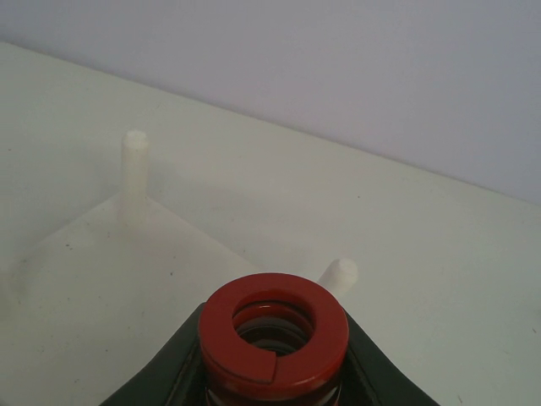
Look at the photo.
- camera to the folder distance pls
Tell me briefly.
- I don't see the folder anywhere in the frame.
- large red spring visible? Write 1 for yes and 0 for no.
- 1
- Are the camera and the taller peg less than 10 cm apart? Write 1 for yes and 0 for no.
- 0
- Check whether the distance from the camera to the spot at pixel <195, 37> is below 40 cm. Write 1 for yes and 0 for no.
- 1
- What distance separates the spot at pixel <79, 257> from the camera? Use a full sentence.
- From the viewpoint of this photo, the spot at pixel <79, 257> is 17.6 cm away.
